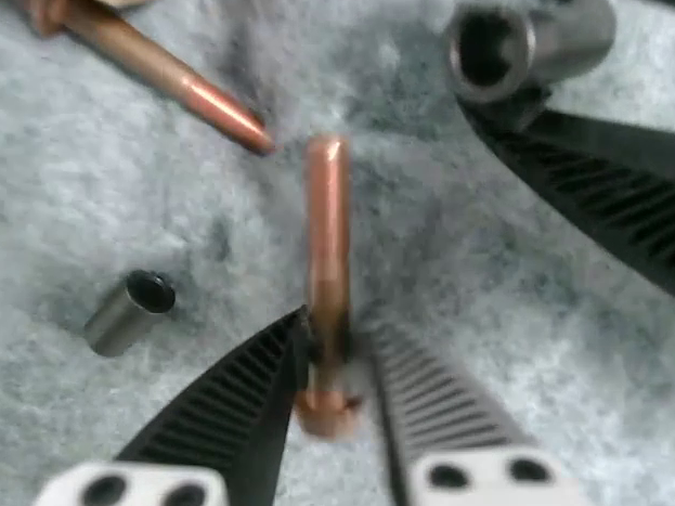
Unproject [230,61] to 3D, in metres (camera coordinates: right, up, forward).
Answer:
(-0.032, 0.057, 0.146)

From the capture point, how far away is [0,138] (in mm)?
157

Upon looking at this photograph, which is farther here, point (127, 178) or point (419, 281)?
point (419, 281)

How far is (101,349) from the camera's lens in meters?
0.18

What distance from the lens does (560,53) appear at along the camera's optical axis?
0.300 feet

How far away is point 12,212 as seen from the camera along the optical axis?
16.9 cm

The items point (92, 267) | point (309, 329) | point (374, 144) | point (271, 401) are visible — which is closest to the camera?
point (271, 401)

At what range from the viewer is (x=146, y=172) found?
0.16 meters

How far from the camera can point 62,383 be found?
209 millimetres

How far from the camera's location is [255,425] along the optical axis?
9.0 centimetres

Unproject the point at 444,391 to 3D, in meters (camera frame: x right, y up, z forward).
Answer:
(0.020, -0.027, 0.093)

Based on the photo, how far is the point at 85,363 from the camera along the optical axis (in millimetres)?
204

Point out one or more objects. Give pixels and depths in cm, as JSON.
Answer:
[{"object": "loose sleeve", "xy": [128, 311], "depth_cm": 17.1}, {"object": "copper bolt", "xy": [327, 232], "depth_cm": 12.5}]

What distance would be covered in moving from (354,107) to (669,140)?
0.292 feet

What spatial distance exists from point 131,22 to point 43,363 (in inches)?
5.65

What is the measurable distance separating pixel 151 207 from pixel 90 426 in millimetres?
119

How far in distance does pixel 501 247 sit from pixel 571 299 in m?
0.04

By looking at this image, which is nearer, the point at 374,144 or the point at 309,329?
the point at 309,329
